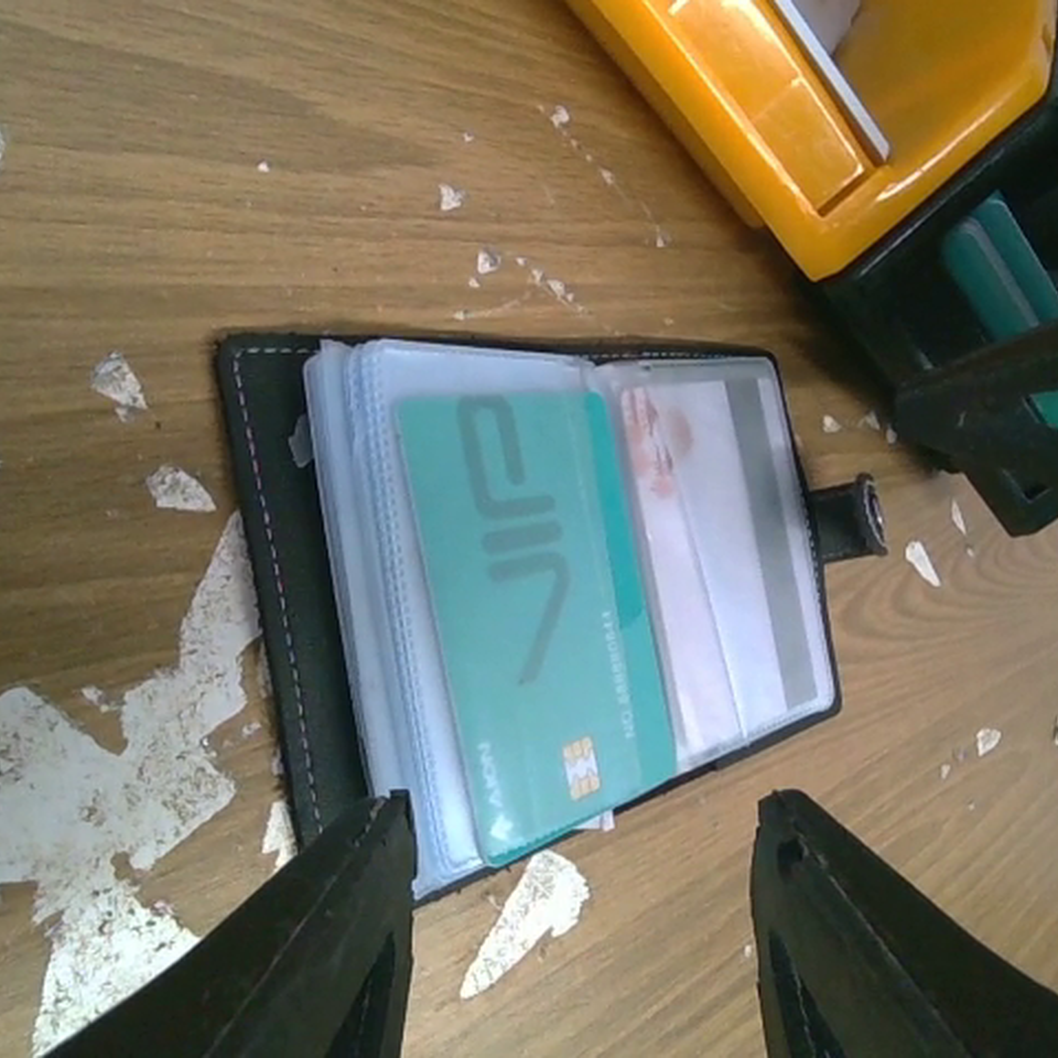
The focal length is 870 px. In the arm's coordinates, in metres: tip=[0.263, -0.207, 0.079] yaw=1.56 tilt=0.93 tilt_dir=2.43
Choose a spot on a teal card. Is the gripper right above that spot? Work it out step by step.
Teal card: pixel (519, 494)
Where the gripper would land: (325, 809)
Error right in the picture ≈ 0.032 m
Error up in the picture ≈ 0.057 m
Picture right, in the arm's axes = (cos(yaw), sin(yaw)) = (cos(1.56), sin(1.56)) = (0.011, 1.000)
Picture up, in the arm's axes = (-sin(yaw), cos(yaw)) = (-1.000, 0.011)
Move = error right × picture right + error up × picture up = 0.032 × (0.011, 1.000) + 0.057 × (-1.000, 0.011) = (-0.057, 0.033) m
Goal = tip + move = (0.263, -0.207) + (-0.057, 0.033) = (0.206, -0.174) m
Distance to move = √((-0.057)² + 0.033²) = 0.066 m
Lined up (within 0.02 m)? 0.066 ≥ 0.02, so no
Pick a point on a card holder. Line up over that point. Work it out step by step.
Card holder: pixel (258, 364)
Where the gripper would land: (325, 809)
Error right in the picture ≈ -0.017 m
Error up in the picture ≈ 0.075 m
Picture right, in the arm's axes = (cos(yaw), sin(yaw)) = (cos(1.56), sin(1.56)) = (0.011, 1.000)
Picture up, in the arm's axes = (-sin(yaw), cos(yaw)) = (-1.000, 0.011)
Move = error right × picture right + error up × picture up = -0.017 × (0.011, 1.000) + 0.075 × (-1.000, 0.011) = (-0.075, -0.016) m
Goal = tip + move = (0.263, -0.207) + (-0.075, -0.016) = (0.188, -0.223) m
Distance to move = √((-0.075)² + (-0.016)²) = 0.077 m
Lined up before the move (within 0.02 m)? 0.077 ≥ 0.02, so no
